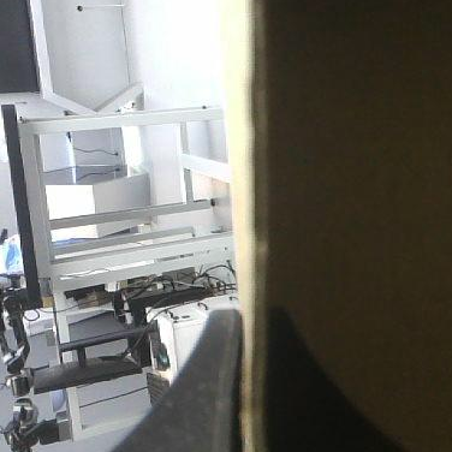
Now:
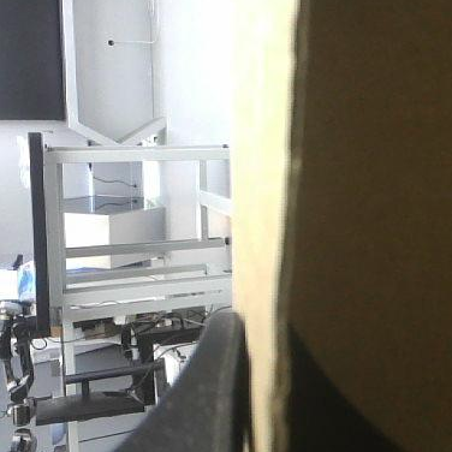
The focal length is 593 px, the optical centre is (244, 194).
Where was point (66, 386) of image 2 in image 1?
[62, 354]
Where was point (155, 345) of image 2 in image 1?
[147, 309]
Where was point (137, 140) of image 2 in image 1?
[115, 107]
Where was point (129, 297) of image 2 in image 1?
[118, 264]
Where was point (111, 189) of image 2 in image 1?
[92, 158]
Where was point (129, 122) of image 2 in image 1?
[104, 88]
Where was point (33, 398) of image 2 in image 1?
[30, 368]
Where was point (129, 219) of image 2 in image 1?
[112, 187]
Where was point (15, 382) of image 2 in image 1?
[10, 354]
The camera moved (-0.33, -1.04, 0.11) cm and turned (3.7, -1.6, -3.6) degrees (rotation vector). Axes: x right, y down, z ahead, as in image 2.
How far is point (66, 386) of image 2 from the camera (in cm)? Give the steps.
Same point in image 1: (62, 354)
Lens distortion: small
Without the rotation = (62, 354) rotated by (-3.7, 1.6, 3.6) degrees = (66, 383)
Disparity in y = 383 - 386 = -3 px, too small to triangulate
Estimated depth ≈ 223.7 cm
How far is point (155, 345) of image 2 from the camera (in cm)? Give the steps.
Same point in image 1: (147, 309)
Lens distortion: small
Without the rotation = (147, 309) rotated by (-3.7, 1.6, 3.6) degrees = (154, 343)
Disparity in y = 343 - 345 = -2 px, too small to triangulate
Estimated depth ≈ 247.9 cm
